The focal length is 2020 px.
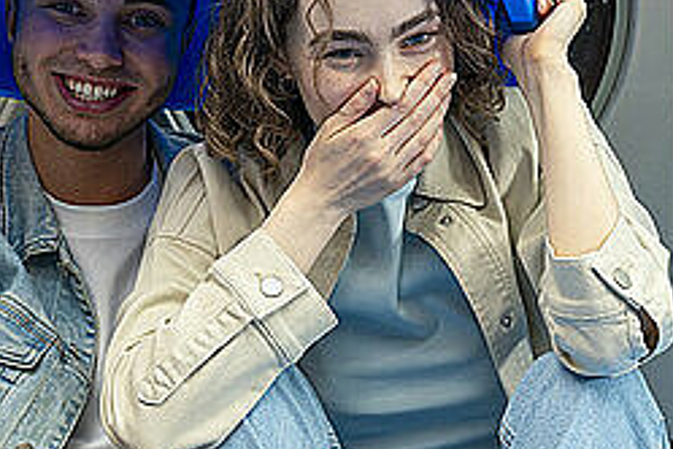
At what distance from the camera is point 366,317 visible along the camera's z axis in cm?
164

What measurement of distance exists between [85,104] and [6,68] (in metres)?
0.27

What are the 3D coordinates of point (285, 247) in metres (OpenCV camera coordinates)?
(-0.04, 0.02, 1.51)

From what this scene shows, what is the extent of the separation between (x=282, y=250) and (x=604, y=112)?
73 centimetres

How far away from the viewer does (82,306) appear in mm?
1718

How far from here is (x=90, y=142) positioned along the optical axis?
5.51 ft

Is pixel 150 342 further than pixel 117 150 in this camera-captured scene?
No

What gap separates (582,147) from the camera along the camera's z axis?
1521mm

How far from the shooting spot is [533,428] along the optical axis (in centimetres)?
148

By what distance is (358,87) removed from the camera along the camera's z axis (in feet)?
5.05

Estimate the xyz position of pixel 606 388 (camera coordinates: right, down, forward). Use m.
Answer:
(0.20, 0.12, 1.47)

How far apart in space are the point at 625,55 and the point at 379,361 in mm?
631

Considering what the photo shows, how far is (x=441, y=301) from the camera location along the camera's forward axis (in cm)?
165

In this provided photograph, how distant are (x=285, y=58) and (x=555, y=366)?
316 millimetres

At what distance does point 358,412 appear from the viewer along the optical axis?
1638mm

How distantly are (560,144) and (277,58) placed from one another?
0.23m

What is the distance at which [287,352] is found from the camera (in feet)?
4.80

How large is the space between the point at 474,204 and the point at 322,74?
18 cm

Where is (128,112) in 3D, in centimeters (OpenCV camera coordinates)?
(-17, -9, 168)
